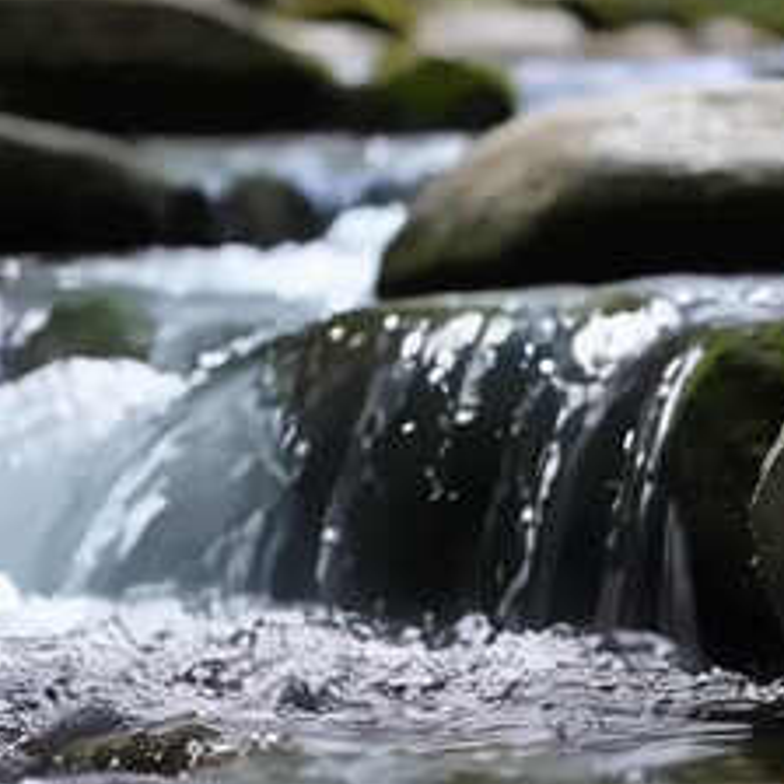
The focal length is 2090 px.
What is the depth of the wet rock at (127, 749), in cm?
321.8
